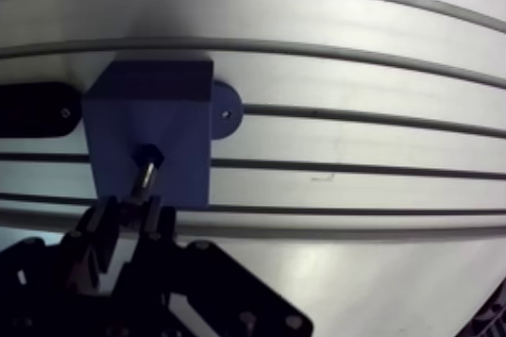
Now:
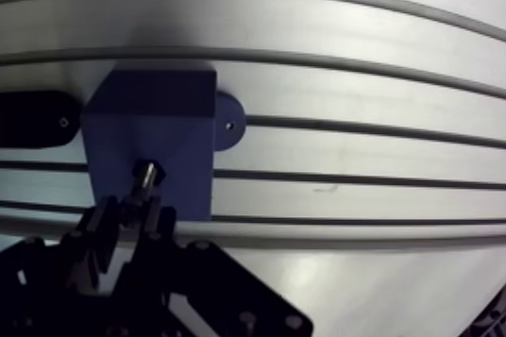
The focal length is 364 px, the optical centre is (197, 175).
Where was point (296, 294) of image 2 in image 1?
[296, 285]
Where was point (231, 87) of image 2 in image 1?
[228, 76]
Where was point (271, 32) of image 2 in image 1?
[266, 22]
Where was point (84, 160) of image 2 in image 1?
[86, 151]
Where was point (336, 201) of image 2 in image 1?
[334, 190]
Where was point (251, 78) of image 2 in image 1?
[247, 68]
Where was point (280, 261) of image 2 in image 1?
[279, 252]
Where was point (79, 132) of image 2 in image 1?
[81, 122]
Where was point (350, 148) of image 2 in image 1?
[346, 137]
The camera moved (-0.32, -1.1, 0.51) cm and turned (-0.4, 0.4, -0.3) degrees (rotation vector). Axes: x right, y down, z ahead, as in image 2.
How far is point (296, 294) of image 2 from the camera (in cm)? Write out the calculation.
In image 1: (296, 285)
Lens distortion: too large to triangulate
Depth: about 37.3 cm
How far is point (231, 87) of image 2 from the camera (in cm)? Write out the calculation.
In image 1: (228, 76)
Lens distortion: small
Corrected for the turn = (228, 76) rotated by (0.4, -0.4, 0.3) degrees = (226, 73)
Shift in y = 73 - 87 = -14 px
Pixels from centre = 73 - 175 = -102 px
Depth = (focal length * move down - pixels from centre * move ahead) / shift = (364 * (-1.1) - (-102) * 0.51) / (-14) = (-400.4 - (-52.02)) / (-14) = -348.38 / (-14) = 24.9 cm
